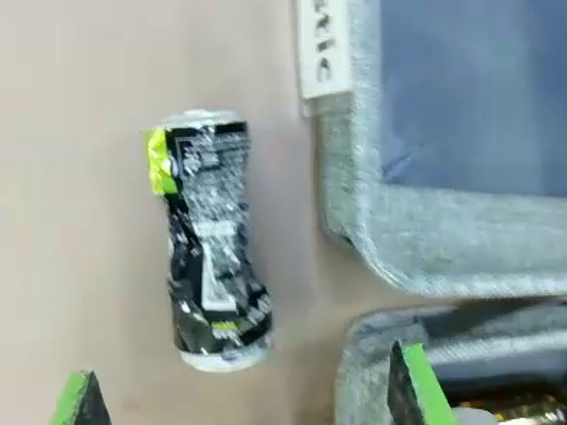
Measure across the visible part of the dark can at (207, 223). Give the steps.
Actual size ≈ 13.3 cm
Opposite edges: (192, 111), (227, 371)
Size in pixels = sqrt((227 - 192)^2 + (371 - 111)^2) = 262 px
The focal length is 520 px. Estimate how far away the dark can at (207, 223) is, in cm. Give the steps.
Depth = focal length * actual size / size in pixels = 520 * 13.3 / 262 = 26.4 cm
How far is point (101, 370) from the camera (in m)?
0.320
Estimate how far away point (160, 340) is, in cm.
31.7
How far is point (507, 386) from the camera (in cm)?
28.5
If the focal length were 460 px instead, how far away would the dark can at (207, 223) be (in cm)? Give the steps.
Depth = focal length * actual size / size in pixels = 460 * 13.3 / 262 = 23.4 cm
